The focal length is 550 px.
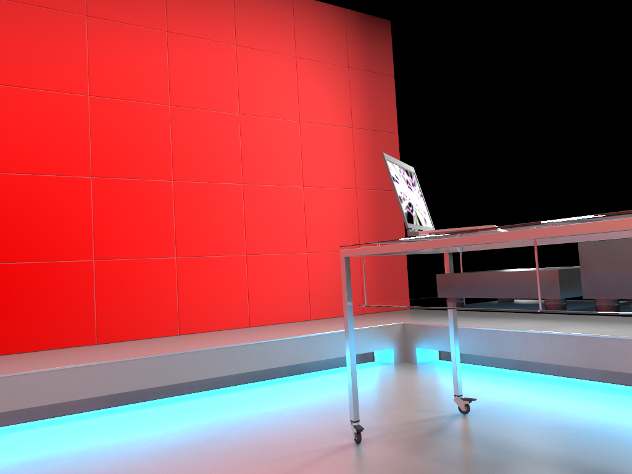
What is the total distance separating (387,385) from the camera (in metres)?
2.82

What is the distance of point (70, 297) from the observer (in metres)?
3.17

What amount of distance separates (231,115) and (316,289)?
4.62 feet

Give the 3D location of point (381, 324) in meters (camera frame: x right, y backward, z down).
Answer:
(0.41, -3.41, 0.55)

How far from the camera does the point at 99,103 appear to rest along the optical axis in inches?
132

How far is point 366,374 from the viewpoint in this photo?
314cm

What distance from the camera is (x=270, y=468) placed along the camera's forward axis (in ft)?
5.60

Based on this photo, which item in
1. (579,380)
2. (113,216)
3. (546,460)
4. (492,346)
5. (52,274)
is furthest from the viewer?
(113,216)

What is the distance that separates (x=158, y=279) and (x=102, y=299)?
1.17ft

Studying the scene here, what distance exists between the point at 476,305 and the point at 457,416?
789 millimetres

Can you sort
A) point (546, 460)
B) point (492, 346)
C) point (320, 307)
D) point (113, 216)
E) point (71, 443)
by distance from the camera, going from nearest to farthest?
point (546, 460) < point (71, 443) < point (492, 346) < point (113, 216) < point (320, 307)

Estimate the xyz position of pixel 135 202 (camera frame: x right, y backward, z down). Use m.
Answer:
(-1.13, -3.42, -0.21)

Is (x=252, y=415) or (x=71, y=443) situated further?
(x=252, y=415)

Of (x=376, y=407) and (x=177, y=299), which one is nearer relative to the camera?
(x=376, y=407)

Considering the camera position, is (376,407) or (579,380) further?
(579,380)

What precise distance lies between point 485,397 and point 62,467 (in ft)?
5.64

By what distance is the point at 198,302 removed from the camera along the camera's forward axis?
3590 millimetres

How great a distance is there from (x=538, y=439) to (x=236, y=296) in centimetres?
232

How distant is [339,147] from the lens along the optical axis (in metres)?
4.34

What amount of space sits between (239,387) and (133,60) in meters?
2.15

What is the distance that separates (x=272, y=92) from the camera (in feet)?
13.3

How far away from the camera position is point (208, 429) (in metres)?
2.19

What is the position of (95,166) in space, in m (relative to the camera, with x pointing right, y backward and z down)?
(-1.33, -3.31, -0.42)
